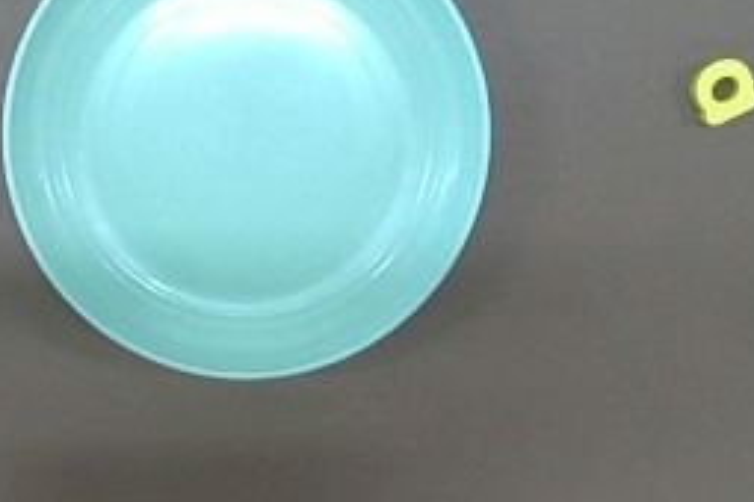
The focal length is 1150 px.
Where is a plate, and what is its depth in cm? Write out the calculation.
Location: (246, 131)
Endpoints: (4, 134), (489, 134)
Size in the image = 489 - 4 = 485 px
Actual size ≈ 19.7 cm
Distance from the camera = focal length × actual size / size in the image = 1150 × 19.7 / 485 = 46.7 cm
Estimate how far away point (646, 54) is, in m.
0.48
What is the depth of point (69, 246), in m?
0.48
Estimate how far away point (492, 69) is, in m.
0.48
